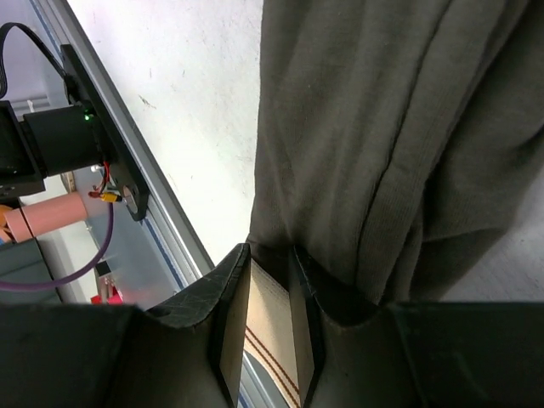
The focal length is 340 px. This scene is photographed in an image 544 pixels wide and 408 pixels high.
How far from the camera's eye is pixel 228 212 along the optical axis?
0.643 ft

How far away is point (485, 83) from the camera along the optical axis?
2.70 inches

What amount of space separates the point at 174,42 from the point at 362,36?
129mm

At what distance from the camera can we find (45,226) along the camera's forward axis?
65.4cm

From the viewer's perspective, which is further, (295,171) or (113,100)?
(113,100)

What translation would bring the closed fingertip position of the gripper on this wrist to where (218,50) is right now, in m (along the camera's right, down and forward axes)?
(-0.020, -0.088, 0.001)

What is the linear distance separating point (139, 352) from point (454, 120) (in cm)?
7.3

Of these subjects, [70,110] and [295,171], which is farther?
[70,110]

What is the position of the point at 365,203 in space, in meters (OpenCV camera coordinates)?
(0.025, 0.000, 0.089)

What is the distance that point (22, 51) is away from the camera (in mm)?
542

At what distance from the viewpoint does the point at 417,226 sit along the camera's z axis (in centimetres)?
8.4

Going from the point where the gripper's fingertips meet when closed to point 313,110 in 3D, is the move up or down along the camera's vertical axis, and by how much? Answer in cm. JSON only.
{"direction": "up", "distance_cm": 4.8}

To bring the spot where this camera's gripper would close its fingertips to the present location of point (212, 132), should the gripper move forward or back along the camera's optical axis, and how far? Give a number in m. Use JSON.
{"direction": "forward", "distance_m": 0.030}

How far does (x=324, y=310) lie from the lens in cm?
7.3

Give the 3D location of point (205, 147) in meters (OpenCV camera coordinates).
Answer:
(-0.037, -0.032, 0.191)

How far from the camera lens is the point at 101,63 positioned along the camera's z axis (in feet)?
0.997

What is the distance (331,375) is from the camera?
0.057 metres

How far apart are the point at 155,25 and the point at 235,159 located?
9.6 cm

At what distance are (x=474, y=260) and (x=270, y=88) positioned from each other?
7.9 centimetres

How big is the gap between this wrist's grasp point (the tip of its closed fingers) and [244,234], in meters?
0.041

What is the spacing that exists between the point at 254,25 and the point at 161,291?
1.149 feet

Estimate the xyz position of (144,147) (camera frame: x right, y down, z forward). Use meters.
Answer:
(-0.109, -0.048, 0.292)

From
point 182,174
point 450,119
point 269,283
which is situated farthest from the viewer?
point 182,174

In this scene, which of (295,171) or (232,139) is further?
(232,139)

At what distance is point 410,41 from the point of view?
7.4 centimetres

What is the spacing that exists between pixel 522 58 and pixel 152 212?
31.2 centimetres

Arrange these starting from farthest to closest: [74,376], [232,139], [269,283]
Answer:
[232,139] → [269,283] → [74,376]
